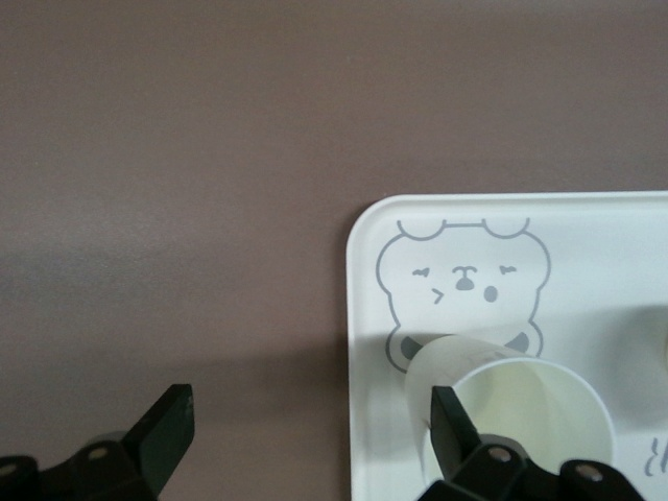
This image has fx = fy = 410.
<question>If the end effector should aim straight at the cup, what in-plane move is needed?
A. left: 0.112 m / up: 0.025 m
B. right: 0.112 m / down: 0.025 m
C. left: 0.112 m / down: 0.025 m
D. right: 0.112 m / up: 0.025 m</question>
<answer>B.</answer>
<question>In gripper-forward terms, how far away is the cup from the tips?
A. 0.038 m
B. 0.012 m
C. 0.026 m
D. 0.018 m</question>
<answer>A.</answer>
